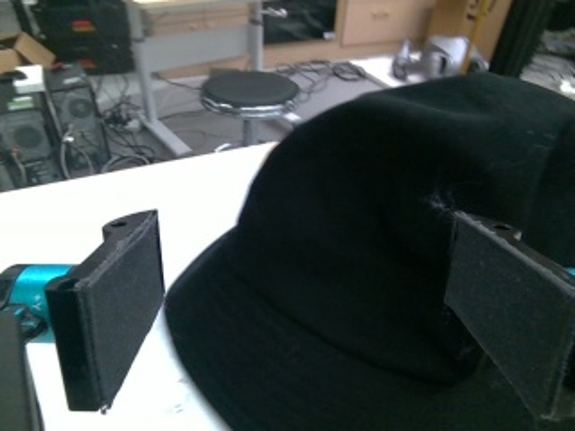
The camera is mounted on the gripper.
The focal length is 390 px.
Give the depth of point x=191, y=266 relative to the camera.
It's 0.268 m away.
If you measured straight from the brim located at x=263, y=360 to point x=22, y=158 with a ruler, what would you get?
I'd say 1.414 m.
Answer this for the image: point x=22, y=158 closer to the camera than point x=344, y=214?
No
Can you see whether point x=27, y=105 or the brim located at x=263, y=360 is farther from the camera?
Farther: point x=27, y=105
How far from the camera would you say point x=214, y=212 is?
Approximately 0.357 m.
